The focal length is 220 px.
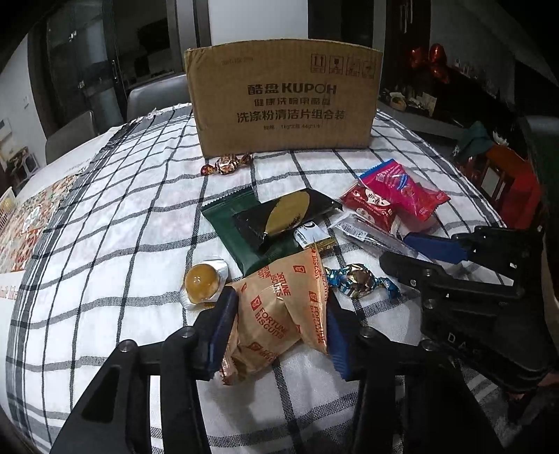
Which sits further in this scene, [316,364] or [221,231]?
[221,231]

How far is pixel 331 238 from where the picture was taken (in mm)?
155

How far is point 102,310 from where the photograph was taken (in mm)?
128

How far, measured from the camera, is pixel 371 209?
17.4 centimetres

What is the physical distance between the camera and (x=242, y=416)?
0.294ft

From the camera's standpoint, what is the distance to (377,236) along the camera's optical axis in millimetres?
155

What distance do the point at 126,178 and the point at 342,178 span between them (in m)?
0.300

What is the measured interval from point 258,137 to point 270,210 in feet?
0.449

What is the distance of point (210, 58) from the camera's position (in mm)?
159

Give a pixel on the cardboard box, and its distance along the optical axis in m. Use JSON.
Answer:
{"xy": [283, 97], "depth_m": 0.209}

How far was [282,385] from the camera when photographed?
0.337ft

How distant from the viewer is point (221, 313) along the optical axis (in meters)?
0.092

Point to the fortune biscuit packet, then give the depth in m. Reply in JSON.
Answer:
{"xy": [279, 314], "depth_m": 0.103}

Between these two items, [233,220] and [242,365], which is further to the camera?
[233,220]

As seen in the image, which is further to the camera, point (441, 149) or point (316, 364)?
point (441, 149)

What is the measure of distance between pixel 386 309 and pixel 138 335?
0.177m

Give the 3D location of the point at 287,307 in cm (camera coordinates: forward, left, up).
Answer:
(10.1, -0.5, -3.4)

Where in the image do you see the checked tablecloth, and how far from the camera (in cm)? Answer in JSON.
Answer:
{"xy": [104, 244], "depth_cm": 17.4}

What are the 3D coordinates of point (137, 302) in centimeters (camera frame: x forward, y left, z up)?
(13.6, 10.8, -5.0)

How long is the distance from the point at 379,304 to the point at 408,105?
2.455m
